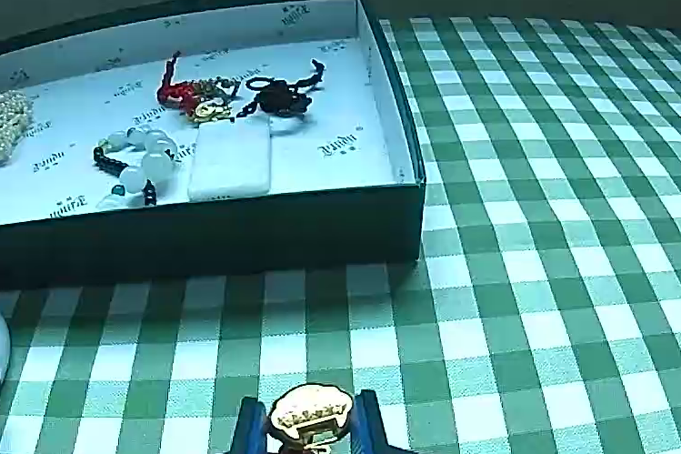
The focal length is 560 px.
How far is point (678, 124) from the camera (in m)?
0.254
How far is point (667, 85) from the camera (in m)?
0.286
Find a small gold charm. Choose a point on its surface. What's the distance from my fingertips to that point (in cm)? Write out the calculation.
Where the fingertips would meet: pixel (314, 432), depth ≈ 12.9 cm
Small gold charm: pixel (310, 418), depth ≈ 12.7 cm
Forward = object depth − fingertip depth = 12.7 − 12.9 = -0.2 cm
Right of the fingertips ≈ -0.1 cm
Down from the fingertips ≈ -0.4 cm
Distance = √(forward² + right² + down²) = √((-0.2)² + (-0.1)² + (-0.4)²) = 0.5 cm
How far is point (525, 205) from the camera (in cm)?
21.5
